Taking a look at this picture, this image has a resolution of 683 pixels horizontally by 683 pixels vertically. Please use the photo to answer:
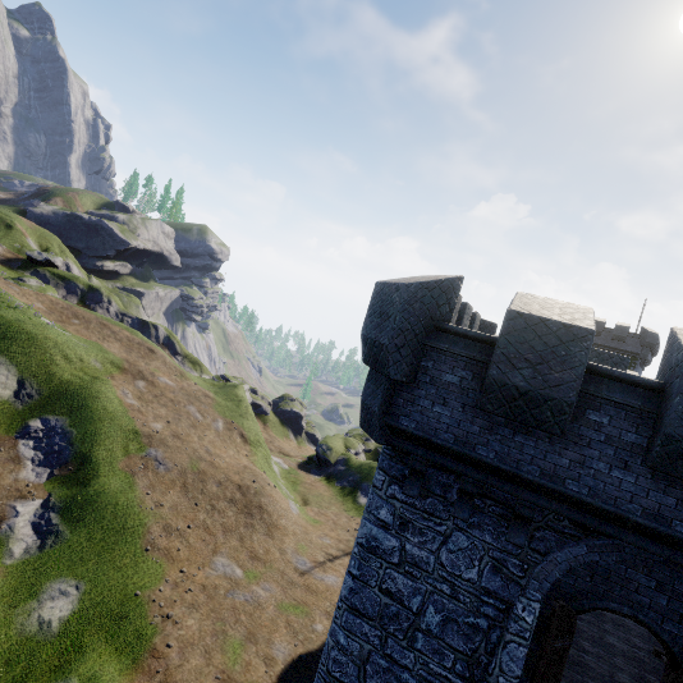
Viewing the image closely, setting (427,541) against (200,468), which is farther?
(200,468)

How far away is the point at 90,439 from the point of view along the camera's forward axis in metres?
29.6

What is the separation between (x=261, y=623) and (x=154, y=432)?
1673 cm

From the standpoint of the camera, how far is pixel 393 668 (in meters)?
8.29

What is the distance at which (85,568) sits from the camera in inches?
874

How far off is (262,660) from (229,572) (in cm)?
591

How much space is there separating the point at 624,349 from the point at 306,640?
44.3 metres

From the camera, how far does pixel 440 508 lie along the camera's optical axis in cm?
804

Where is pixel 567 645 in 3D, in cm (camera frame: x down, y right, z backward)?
(577, 432, -793)

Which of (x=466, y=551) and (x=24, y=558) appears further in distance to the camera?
(x=24, y=558)

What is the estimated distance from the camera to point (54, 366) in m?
34.1

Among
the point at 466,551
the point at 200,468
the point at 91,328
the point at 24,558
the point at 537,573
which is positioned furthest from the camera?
the point at 91,328

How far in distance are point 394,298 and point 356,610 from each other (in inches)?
252

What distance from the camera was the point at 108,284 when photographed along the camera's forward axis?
69.3 meters

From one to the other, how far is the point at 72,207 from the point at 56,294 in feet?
114

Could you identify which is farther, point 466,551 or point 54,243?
point 54,243

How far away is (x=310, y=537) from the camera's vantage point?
102 feet

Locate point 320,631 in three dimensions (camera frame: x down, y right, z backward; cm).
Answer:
(1498, -102, -2215)

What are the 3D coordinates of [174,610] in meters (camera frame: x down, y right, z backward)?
(13.03, -8.03, -21.02)

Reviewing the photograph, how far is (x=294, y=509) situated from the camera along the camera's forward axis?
111 feet

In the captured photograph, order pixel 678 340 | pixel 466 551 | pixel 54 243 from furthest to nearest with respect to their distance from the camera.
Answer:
pixel 54 243, pixel 466 551, pixel 678 340

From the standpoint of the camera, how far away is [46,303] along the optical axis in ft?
143

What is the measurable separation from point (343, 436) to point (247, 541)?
28.7 meters
